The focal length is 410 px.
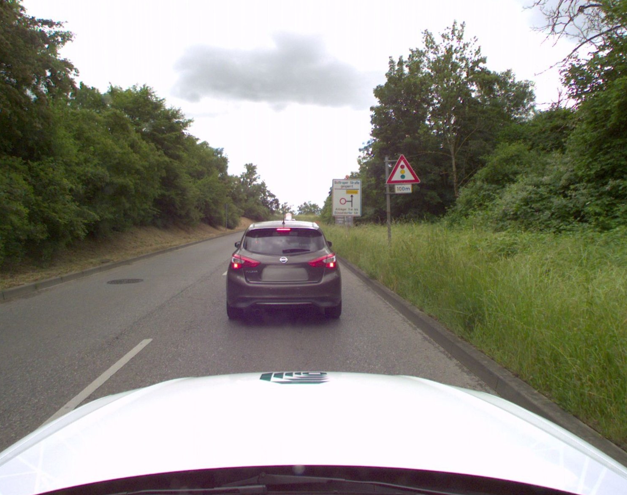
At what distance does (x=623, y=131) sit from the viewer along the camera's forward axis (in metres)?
13.4

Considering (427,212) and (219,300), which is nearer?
(219,300)

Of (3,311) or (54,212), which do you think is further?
(54,212)

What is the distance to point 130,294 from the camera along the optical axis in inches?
321

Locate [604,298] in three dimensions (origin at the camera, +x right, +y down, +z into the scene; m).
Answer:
(2.80, 0.47, 4.22)

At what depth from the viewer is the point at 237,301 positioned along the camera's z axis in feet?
19.3

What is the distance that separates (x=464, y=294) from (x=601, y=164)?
11003 mm

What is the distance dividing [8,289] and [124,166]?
810 cm

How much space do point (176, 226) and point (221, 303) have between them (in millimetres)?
23647

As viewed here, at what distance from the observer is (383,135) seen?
29.7 m

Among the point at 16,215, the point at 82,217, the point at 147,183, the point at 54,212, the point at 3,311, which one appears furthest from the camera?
the point at 147,183

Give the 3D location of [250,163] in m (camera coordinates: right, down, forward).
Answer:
(-12.45, -15.99, 77.05)

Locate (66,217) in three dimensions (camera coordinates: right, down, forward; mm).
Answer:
(-6845, -828, 10837)

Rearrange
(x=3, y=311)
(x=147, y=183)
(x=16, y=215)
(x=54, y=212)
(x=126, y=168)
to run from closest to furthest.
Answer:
(x=3, y=311), (x=16, y=215), (x=54, y=212), (x=126, y=168), (x=147, y=183)

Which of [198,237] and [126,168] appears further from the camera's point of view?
[198,237]

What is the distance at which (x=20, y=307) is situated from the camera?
6.88 metres

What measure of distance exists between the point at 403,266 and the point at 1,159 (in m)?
10.4

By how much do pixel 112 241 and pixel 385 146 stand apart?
825 inches

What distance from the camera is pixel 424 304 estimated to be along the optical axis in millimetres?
6387

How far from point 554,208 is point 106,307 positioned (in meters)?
13.8

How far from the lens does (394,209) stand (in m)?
36.2

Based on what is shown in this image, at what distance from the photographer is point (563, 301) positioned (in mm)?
4139

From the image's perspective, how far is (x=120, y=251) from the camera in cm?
1640
